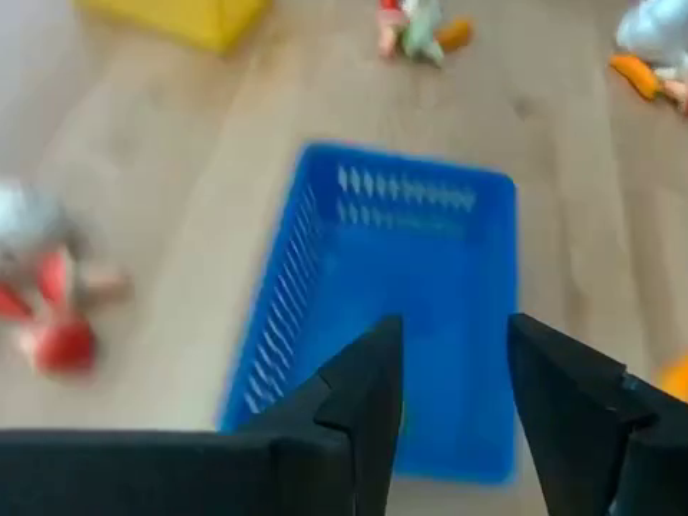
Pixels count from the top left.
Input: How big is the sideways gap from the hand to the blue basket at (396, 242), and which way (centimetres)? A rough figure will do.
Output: 2 centimetres left
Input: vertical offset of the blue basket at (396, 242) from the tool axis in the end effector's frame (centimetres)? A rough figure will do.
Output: 3 centimetres down
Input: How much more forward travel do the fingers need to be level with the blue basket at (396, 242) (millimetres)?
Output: 173 millimetres
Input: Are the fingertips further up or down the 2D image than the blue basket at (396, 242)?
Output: down
